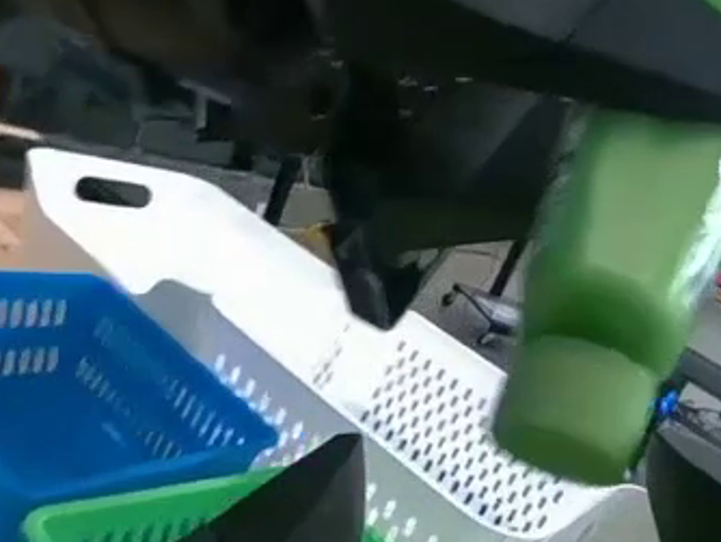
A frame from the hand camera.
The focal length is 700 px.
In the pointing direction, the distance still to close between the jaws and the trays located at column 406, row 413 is twelve inches.
